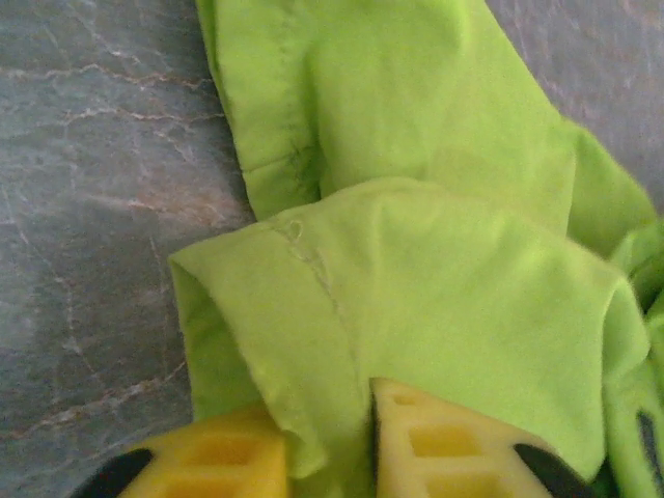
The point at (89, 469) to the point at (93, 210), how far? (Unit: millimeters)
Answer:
Just about 65 mm.
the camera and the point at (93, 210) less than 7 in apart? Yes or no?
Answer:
Yes.
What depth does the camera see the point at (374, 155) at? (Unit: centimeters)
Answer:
About 11.9 cm from the camera.
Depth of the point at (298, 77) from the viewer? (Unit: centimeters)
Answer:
11.5 cm.
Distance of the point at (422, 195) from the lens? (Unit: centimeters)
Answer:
Close to 10.9 cm.
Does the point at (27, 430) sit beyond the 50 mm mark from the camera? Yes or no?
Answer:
Yes.
